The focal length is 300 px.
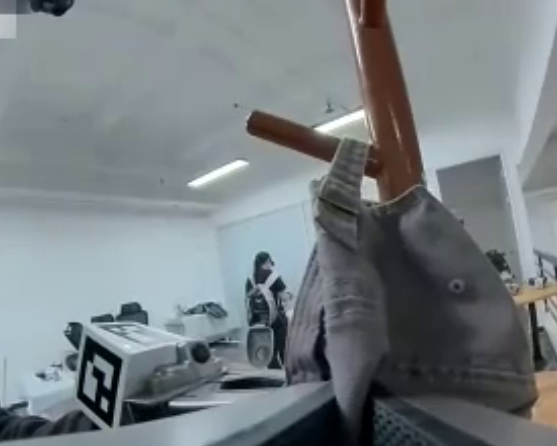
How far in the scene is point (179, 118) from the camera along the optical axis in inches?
169.68

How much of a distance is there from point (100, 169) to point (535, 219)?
7317mm

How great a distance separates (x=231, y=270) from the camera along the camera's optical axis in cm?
564.5

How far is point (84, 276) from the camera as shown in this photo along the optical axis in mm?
4370

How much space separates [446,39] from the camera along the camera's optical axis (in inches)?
108.81

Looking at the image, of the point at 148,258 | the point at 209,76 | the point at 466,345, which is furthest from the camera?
the point at 148,258

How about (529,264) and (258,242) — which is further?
(258,242)

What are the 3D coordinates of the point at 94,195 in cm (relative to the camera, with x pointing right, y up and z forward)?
(-272.4, 41.2, 441.4)

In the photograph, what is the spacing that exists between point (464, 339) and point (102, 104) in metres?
4.49

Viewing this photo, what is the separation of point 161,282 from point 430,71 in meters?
5.18

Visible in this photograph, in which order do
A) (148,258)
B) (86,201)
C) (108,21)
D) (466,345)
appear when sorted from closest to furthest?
1. (466,345)
2. (108,21)
3. (86,201)
4. (148,258)

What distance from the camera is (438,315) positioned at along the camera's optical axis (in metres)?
0.11

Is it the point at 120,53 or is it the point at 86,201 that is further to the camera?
the point at 86,201

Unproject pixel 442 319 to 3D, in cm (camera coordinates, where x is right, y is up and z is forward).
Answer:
(6.8, -4.1, 11.2)

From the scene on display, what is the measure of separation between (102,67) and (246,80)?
162.1 centimetres

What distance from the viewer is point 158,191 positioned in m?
5.17

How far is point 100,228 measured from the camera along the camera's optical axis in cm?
475.0

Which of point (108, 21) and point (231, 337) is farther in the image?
point (231, 337)

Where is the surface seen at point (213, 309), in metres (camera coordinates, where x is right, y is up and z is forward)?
(-1.156, -1.474, 5.314)

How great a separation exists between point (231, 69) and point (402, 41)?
6.329 feet

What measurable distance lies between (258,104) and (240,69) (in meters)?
0.77

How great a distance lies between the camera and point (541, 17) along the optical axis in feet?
3.18

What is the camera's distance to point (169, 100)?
152.16 inches
